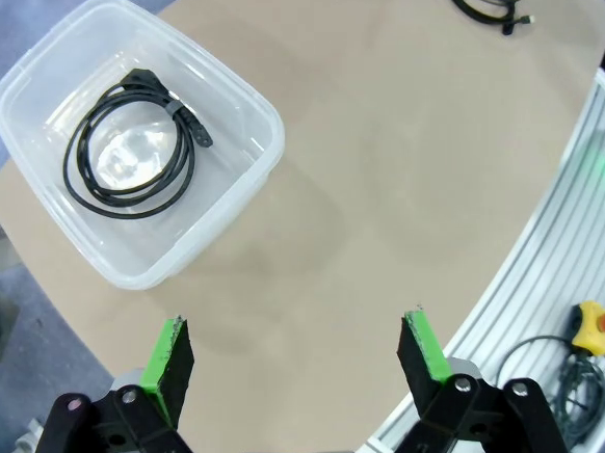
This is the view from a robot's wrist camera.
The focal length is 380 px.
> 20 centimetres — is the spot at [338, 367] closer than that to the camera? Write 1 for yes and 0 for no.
0
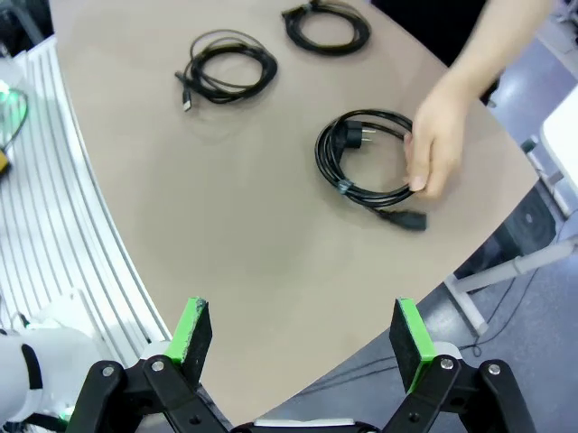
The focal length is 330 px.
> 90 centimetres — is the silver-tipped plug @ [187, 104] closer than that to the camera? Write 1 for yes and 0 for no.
1
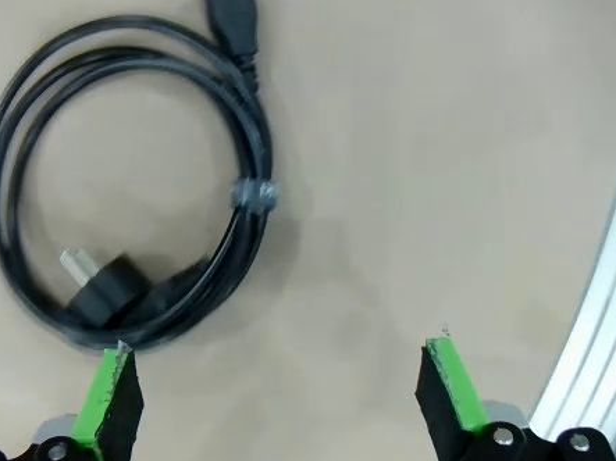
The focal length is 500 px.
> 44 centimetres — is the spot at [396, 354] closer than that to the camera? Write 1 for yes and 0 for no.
1
